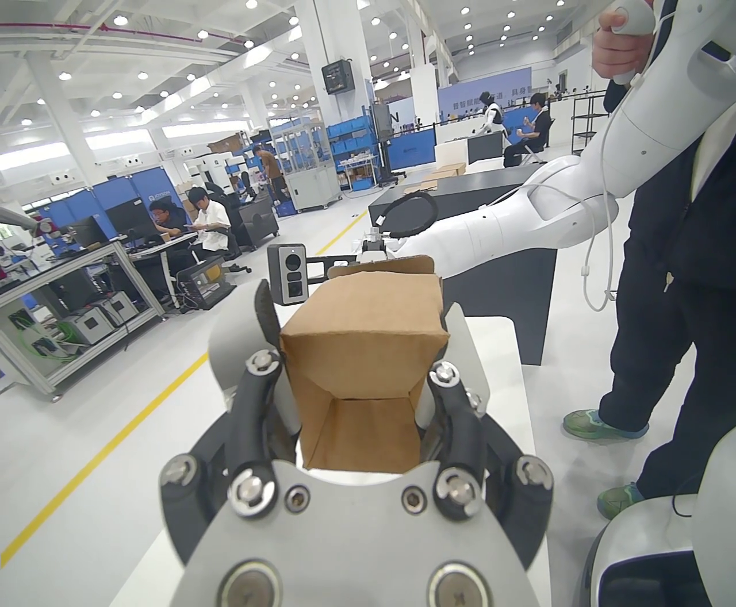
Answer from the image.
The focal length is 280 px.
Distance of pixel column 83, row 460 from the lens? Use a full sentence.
The image puts pixel column 83, row 460 at a depth of 1.47 m.

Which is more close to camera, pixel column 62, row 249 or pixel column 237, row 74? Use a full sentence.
Of pixel column 62, row 249 and pixel column 237, row 74, the shallower in depth is pixel column 62, row 249.

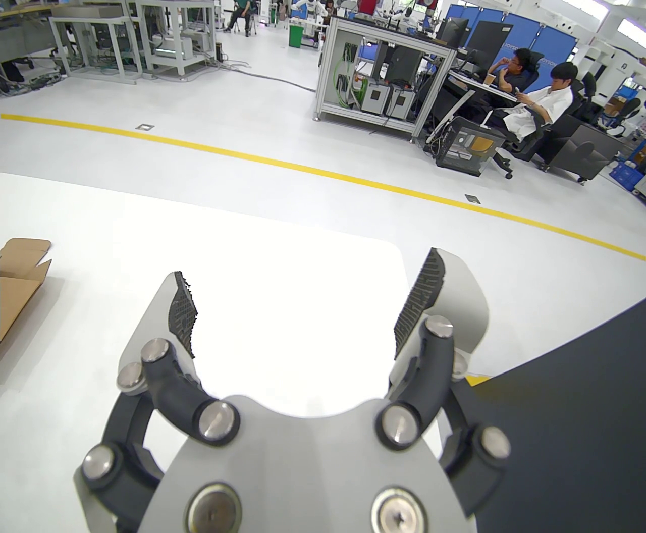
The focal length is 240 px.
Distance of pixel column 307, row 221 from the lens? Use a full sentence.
The image puts pixel column 307, row 221 at a depth of 1.51 m.

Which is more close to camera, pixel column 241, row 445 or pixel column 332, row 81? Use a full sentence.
Of pixel column 241, row 445 and pixel column 332, row 81, the shallower in depth is pixel column 241, row 445.

